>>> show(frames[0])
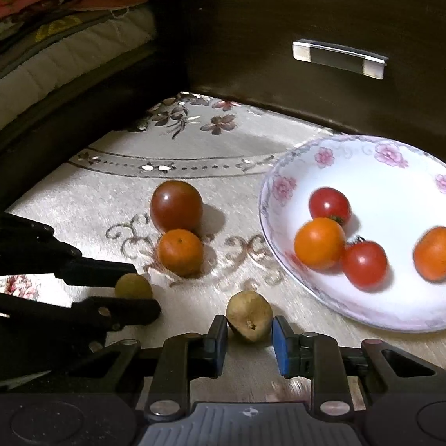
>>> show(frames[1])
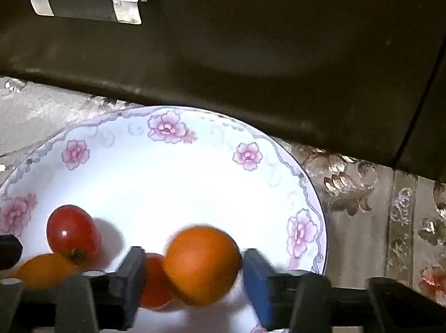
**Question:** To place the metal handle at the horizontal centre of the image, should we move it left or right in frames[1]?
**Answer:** right

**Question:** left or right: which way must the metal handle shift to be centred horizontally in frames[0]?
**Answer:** left

